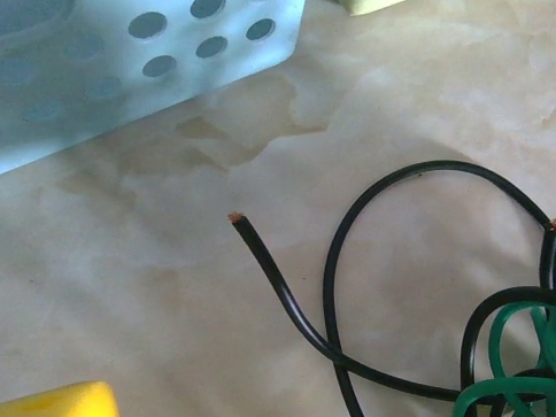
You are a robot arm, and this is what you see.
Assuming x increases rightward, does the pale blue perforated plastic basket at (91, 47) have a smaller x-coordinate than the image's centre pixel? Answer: yes
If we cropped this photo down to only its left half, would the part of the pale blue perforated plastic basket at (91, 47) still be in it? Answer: yes
